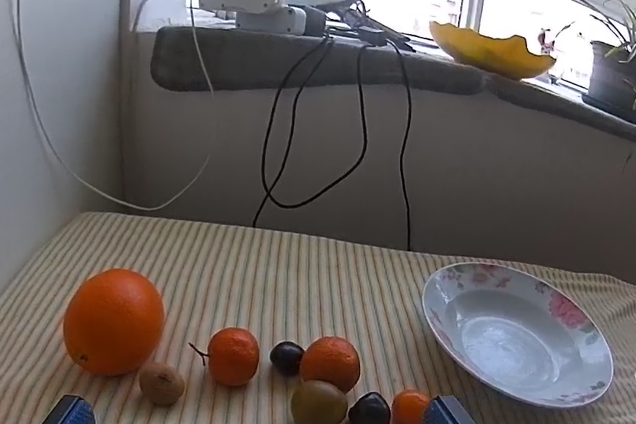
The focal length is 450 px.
the yellow dish near 506,57 range from camera ... 45.5 cm.
width of the large orange near 115,316 ... 6.2 cm.
deeper of the flowered white plate near 502,322 and the large orange near 115,316 ... The flowered white plate.
the green fruit near 316,401 observed depth ... 24.7 cm.
